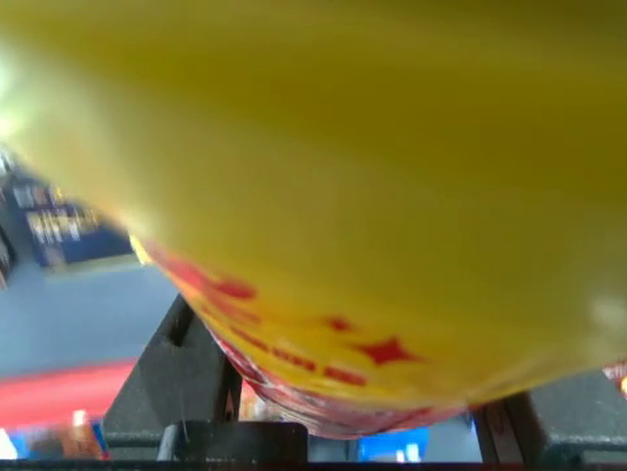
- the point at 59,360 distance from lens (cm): 32.7
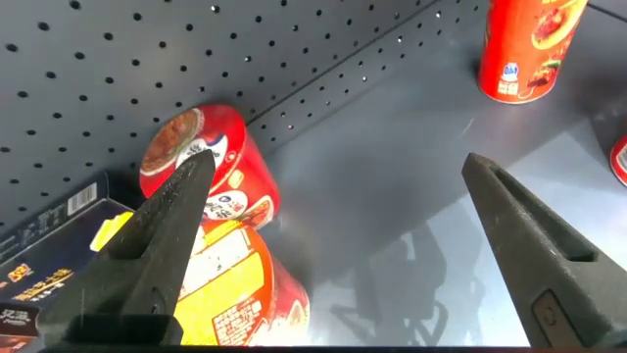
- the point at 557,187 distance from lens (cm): 26.0
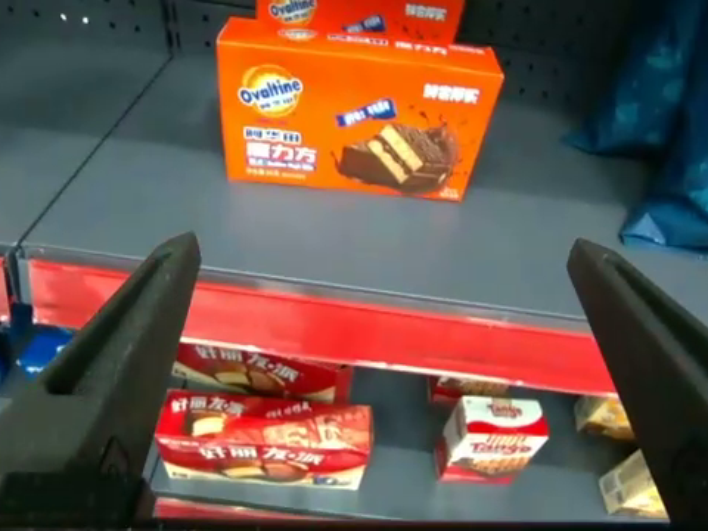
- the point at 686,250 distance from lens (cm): 36.5
